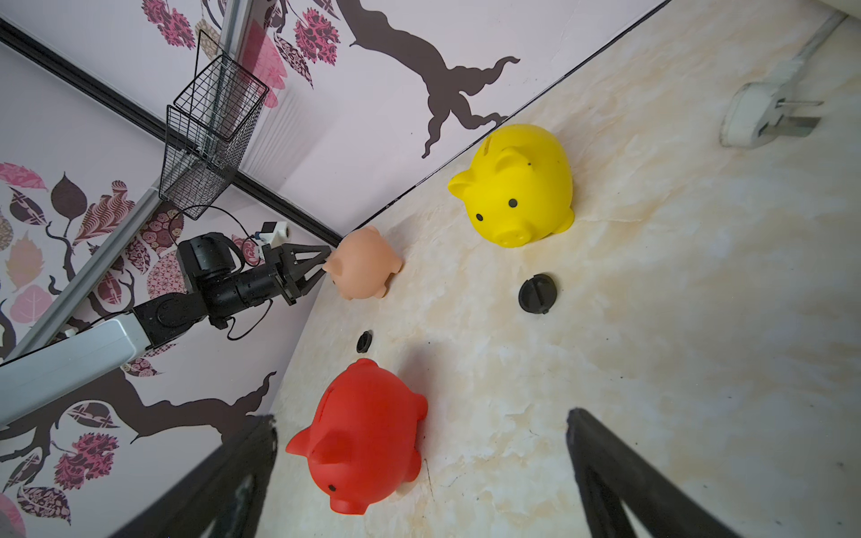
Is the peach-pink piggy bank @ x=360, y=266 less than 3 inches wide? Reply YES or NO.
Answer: NO
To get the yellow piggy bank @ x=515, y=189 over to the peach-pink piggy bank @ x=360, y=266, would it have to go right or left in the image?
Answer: left
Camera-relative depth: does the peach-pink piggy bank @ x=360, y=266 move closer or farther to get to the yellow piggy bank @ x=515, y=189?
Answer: closer
